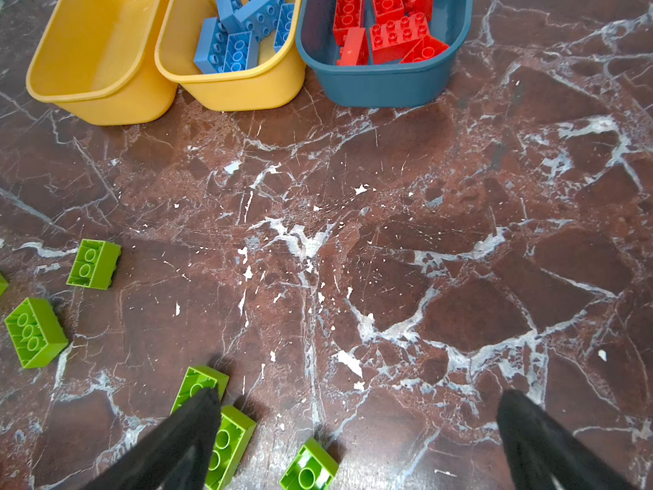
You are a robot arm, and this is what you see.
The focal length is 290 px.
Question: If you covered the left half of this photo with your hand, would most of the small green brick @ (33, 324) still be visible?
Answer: no

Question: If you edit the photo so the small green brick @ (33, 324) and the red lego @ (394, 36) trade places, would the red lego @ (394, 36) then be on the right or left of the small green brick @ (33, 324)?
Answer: left

